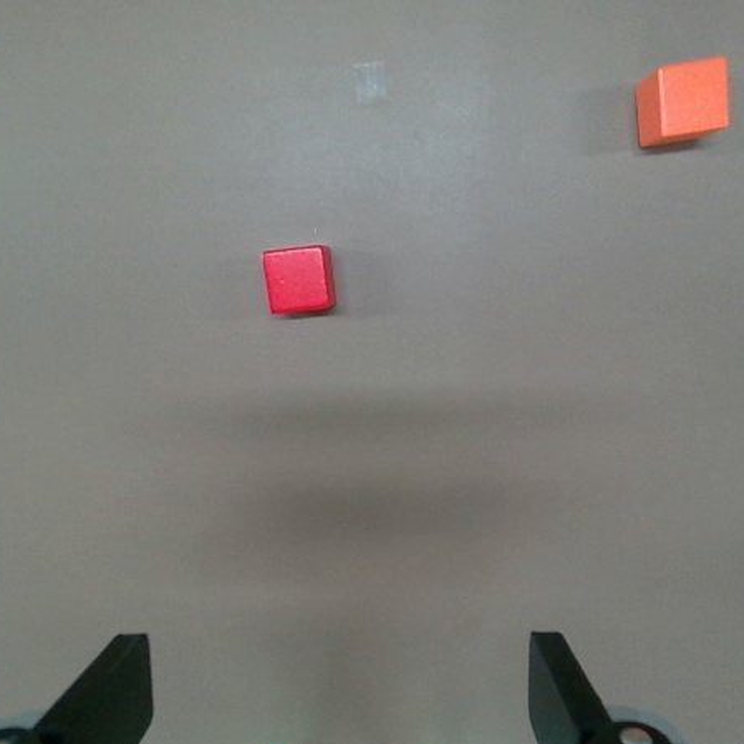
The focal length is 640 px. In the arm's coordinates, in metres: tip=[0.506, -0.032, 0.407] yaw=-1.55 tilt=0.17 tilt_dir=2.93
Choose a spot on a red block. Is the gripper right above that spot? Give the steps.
Red block: at (300, 285)
Going straight down, the gripper lands at: (387, 356)
Offset right in the image ≈ -0.067 m
Offset up in the image ≈ 0.065 m
Image right, in the arm's axes = (cos(yaw), sin(yaw)) = (cos(-1.55), sin(-1.55)) = (0.021, -1.000)
Image up, in the arm's axes = (-sin(yaw), cos(yaw)) = (1.000, 0.021)
Move = offset right × image right + offset up × image up = -0.067 × (0.021, -1.000) + 0.065 × (1.000, 0.021) = (0.064, 0.068) m
New position = tip + move = (0.506, -0.032) + (0.064, 0.068) = (0.570, 0.036) m
Length of the move = √(0.064² + 0.068²) = 0.093 m
Lined up (within 0.02 m)? 0.093 ≥ 0.02, so no
